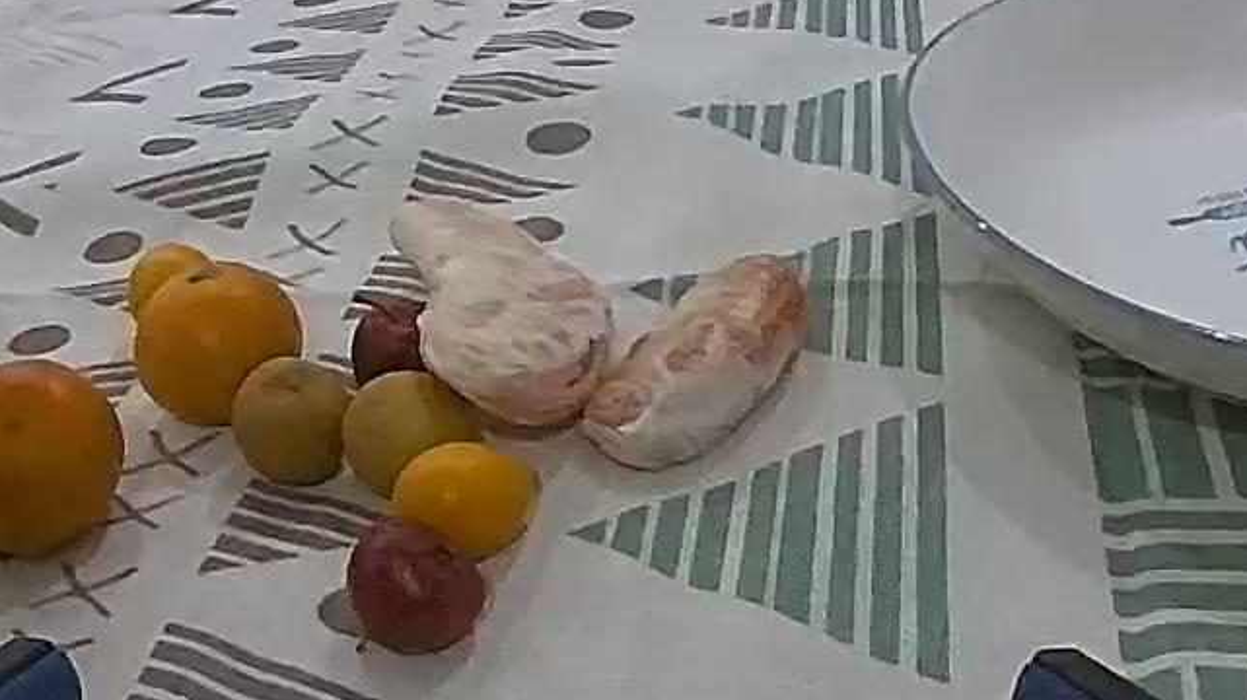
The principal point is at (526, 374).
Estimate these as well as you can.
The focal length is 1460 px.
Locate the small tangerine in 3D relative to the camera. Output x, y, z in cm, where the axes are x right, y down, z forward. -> -1.4, 3.6, 27.3
